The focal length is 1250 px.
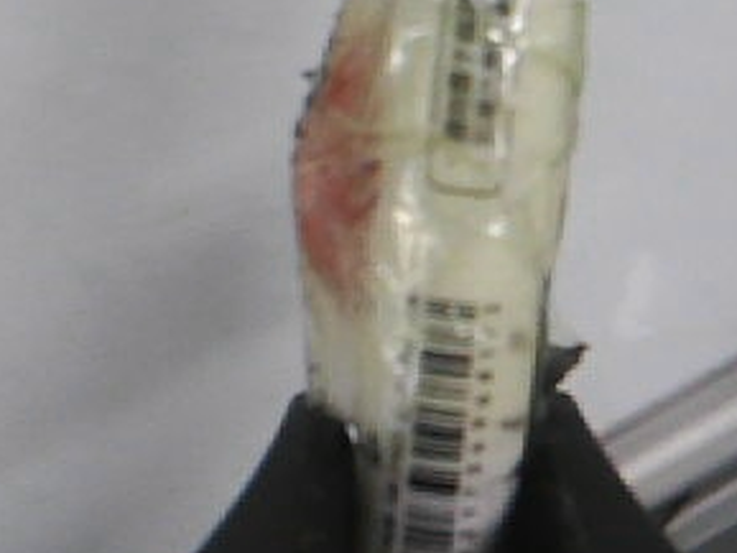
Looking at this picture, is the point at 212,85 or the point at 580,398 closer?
the point at 212,85

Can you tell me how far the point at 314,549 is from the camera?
88 millimetres

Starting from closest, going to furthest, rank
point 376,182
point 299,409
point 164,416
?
point 376,182, point 299,409, point 164,416

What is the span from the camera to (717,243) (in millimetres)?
227

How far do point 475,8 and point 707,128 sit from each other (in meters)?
0.14

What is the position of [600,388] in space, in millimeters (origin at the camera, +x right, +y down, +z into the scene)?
(42, 20, 231)

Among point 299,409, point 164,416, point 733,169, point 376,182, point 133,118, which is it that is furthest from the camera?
point 733,169

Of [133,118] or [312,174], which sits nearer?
[312,174]

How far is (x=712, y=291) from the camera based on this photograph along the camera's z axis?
0.23m

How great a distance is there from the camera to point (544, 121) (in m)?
0.09

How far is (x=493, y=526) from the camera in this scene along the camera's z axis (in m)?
0.10

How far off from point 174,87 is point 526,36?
0.322ft

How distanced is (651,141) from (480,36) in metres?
0.13

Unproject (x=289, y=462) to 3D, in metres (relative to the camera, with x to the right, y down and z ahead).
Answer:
(-0.006, 0.014, 0.100)

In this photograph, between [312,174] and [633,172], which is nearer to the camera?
[312,174]

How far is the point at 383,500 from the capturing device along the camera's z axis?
97mm

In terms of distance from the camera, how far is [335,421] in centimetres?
10.4

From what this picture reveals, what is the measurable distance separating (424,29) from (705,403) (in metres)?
0.17

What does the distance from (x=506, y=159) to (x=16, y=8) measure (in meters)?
0.10

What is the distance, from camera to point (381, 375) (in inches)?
3.69

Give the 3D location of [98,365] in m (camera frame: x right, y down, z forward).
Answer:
(-0.039, 0.013, 0.188)

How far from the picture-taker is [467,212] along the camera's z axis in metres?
0.09
